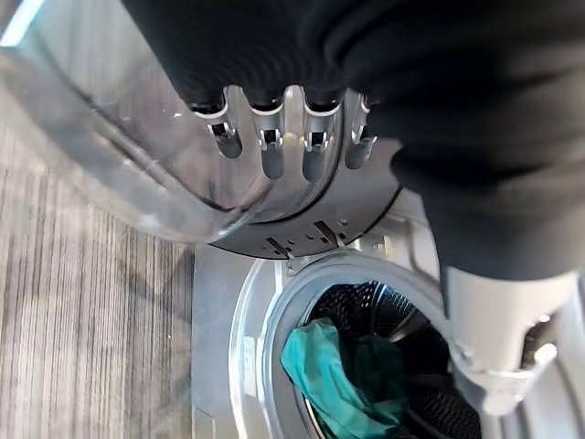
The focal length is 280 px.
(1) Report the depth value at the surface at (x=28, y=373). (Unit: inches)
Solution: 16.3
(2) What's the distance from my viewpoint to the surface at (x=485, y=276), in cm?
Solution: 6.3
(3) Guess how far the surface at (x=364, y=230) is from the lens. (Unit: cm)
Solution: 29.7
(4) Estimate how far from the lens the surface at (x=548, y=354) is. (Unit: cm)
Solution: 7.7
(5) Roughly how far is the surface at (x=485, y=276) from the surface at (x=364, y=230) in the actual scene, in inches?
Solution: 9.3
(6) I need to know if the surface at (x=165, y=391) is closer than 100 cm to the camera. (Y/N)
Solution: Y
